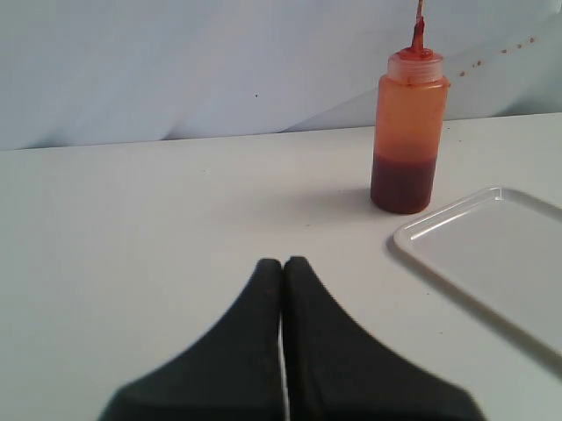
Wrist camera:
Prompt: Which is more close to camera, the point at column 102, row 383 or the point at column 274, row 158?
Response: The closer one is the point at column 102, row 383.

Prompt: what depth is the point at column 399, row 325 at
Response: Somewhere near 0.348 m.

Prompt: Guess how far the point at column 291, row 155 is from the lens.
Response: Approximately 0.631 m.

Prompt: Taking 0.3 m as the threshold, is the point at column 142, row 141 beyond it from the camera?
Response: yep

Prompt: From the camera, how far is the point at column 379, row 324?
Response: The depth is 0.350 m.

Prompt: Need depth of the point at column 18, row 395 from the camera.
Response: The depth is 0.309 m.

